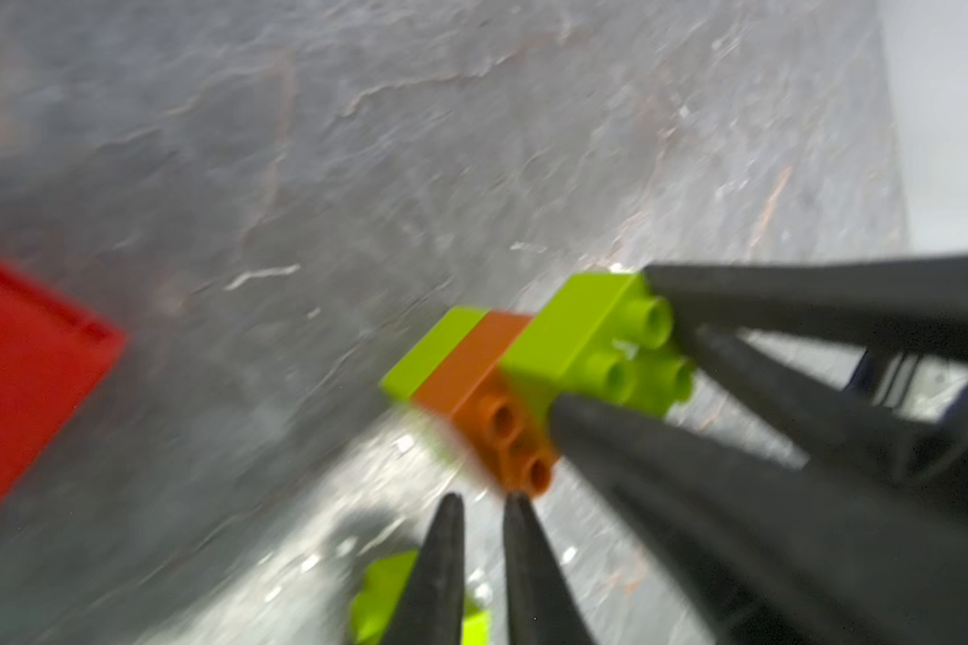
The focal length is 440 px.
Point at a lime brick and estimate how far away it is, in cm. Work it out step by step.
Location: (593, 348)
Edges: (505, 354), (669, 340)
Size in the image = sqrt((669 - 505)^2 + (354 - 340)^2) = 165 px
Real size: about 3.5 cm
Depth = focal length * real size / size in the image = 440 * 3.5 / 165 = 9.3 cm
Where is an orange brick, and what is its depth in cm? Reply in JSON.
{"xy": [466, 392], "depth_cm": 9.7}
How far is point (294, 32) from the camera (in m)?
0.11
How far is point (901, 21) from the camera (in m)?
0.41
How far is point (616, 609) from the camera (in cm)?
18.0
